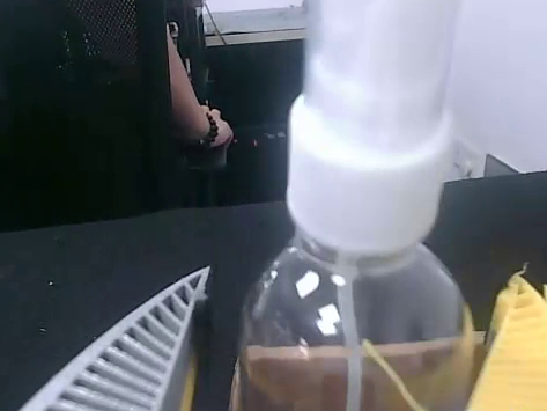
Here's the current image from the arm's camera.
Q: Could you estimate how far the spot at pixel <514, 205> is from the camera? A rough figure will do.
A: 36 cm
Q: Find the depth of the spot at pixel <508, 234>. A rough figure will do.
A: 32 cm
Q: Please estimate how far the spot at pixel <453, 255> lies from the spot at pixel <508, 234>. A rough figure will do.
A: 5 cm
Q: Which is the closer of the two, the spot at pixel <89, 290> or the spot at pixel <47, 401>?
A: the spot at pixel <47, 401>
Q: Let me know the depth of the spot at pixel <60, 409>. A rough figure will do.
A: 8 cm
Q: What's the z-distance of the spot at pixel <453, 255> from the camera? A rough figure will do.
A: 30 cm
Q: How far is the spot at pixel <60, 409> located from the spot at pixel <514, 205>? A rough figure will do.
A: 34 cm
